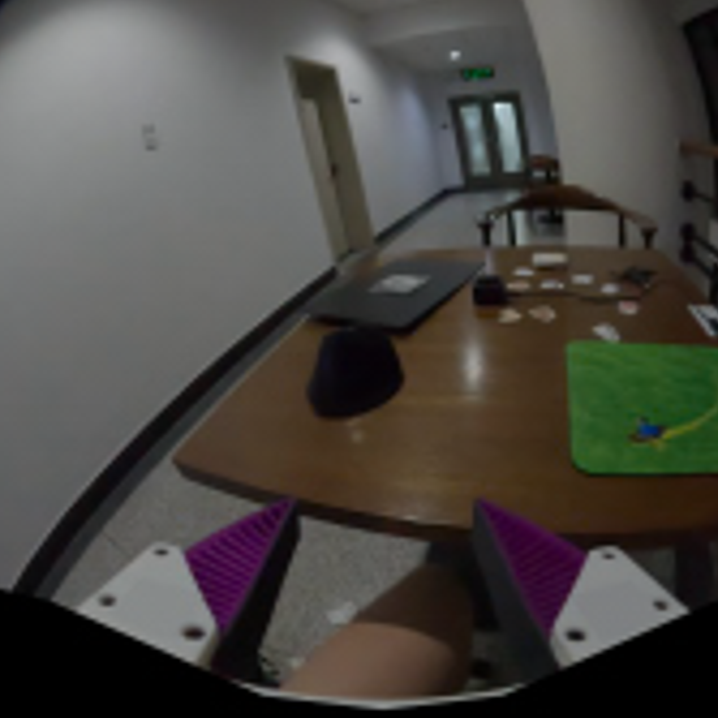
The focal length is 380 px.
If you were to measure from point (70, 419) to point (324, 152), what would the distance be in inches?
126.05

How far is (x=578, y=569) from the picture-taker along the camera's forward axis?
8.4 cm

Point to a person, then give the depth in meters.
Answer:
(367, 655), 0.217 meters

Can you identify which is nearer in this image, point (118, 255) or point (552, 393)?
point (552, 393)

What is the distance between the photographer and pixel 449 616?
27.3 cm

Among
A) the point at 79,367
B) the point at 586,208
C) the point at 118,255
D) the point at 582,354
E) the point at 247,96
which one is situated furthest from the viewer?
the point at 247,96

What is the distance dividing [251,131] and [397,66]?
3559mm

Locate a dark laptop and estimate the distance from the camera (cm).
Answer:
(393, 298), 60.5 cm

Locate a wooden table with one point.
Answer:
(440,427)

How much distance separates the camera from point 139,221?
1517mm

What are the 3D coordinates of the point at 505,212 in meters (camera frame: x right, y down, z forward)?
(0.527, -0.541, 1.234)

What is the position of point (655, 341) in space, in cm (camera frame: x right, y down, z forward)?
(36.7, -2.4, 36.0)

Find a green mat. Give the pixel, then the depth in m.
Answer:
[616, 401], 0.298 m

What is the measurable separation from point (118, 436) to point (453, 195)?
656.9cm

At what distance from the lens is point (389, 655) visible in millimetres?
216

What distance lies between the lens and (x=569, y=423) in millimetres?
299

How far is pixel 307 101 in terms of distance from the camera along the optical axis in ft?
9.546

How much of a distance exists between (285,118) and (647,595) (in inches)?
119.94

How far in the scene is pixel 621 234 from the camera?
43.56 inches

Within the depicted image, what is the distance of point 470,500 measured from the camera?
0.853 feet

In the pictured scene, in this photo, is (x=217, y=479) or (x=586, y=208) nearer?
(x=217, y=479)
